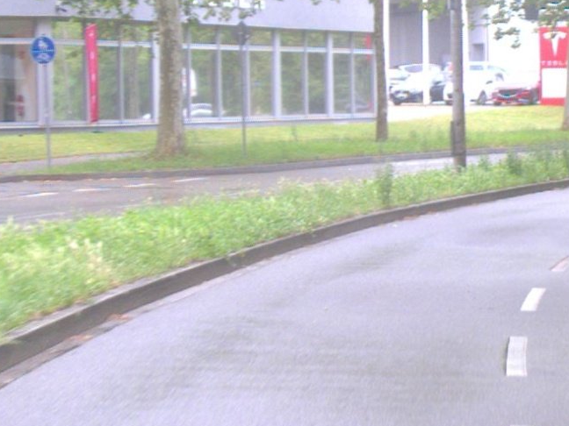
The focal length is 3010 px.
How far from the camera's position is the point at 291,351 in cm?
1945

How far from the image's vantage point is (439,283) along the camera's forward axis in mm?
27292

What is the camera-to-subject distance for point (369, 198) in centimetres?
4064

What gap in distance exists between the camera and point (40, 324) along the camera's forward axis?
18.3m

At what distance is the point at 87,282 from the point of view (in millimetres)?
21383

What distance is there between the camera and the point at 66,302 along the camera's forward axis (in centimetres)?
2007

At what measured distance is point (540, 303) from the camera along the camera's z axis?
24925 millimetres

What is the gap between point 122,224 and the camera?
26.9 m
